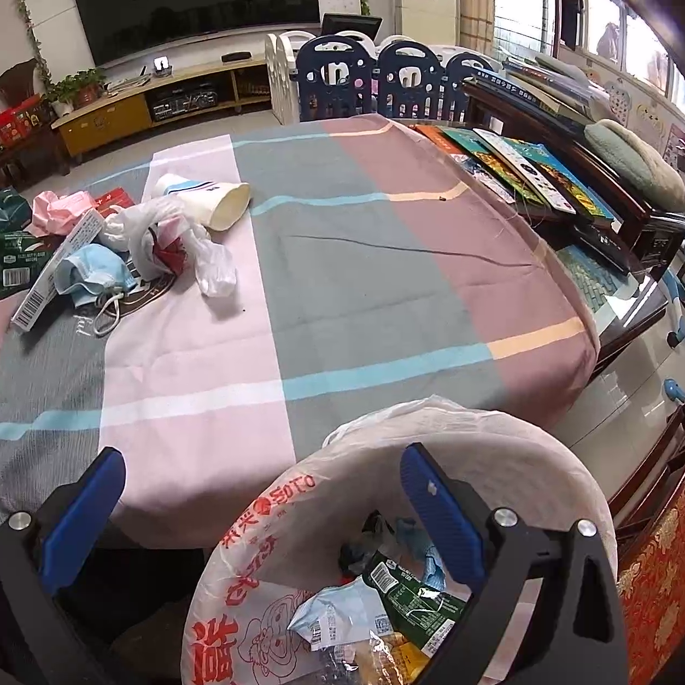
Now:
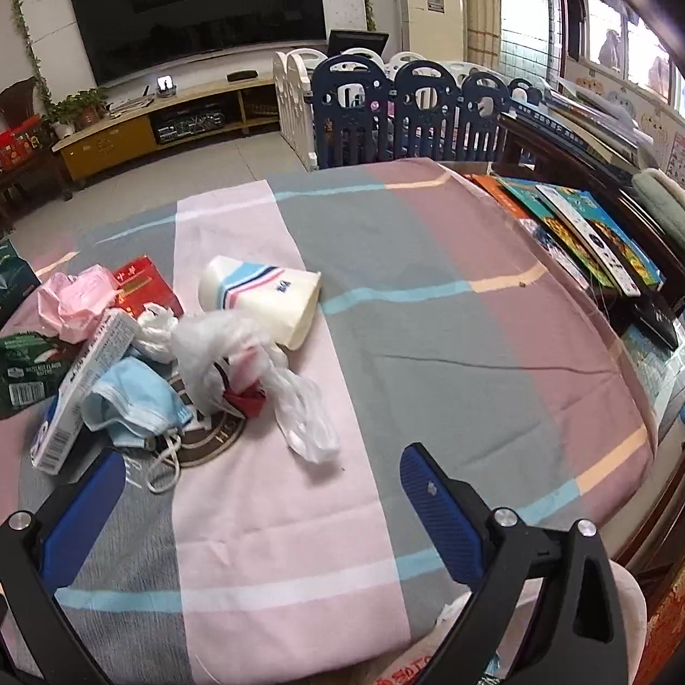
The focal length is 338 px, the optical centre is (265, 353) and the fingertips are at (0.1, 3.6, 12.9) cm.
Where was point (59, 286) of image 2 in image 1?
[50, 196]
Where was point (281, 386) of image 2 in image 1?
[199, 249]
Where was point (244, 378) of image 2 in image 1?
[168, 236]
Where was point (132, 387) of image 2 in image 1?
[93, 261]
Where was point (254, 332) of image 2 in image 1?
[180, 208]
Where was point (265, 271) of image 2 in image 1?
[204, 184]
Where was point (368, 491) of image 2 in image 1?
[263, 325]
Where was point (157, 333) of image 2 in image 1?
[118, 226]
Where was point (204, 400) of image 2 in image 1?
[144, 264]
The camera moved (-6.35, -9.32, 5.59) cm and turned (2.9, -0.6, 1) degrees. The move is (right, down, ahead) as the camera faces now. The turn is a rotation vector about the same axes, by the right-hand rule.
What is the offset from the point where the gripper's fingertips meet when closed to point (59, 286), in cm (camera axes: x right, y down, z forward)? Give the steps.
Match in image 1: (50, 196)
Lens distortion: too large to triangulate
Estimated depth ≈ 22.5 cm
Right of the camera ≈ -16.1 cm
Down from the camera ≈ -5.2 cm
From the fingertips = (right, down, depth) - fingertips = (-16.1, -5.2, 22.5) - (0.1, 3.6, 12.9) = (-16.2, -8.8, 9.6) cm
Between the fingers? no
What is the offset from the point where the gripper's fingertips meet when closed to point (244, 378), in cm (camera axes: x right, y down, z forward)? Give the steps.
Match in image 1: (168, 236)
Lens distortion: too large to triangulate
Estimated depth ≈ 19.9 cm
Right of the camera = (x - centre x) * depth / focal length = (244 - 265) * 19.9 / 338 = -1.2 cm
Down from the camera = (y - centre y) * depth / focal length = (378 - 353) * 19.9 / 338 = 1.5 cm
From the fingertips = (right, down, depth) - fingertips = (-1.2, 1.5, 19.9) - (0.1, 3.6, 12.9) = (-1.3, -2.1, 7.0) cm
Between the fingers? no
